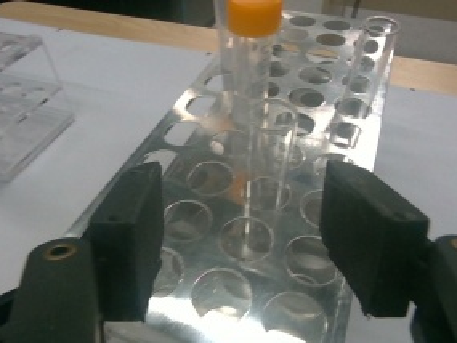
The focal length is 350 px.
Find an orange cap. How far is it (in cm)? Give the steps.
Location: (249, 28)
Edges: (228, 19), (279, 19)
Size in pixels = 279 - 228 = 51 px
Real size ≈ 1.9 cm
Depth = focal length · real size / size in pixels = 350 · 1.9 / 51 = 13.0 cm
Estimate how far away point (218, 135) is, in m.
0.162
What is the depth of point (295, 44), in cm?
22.0
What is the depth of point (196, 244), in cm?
12.2
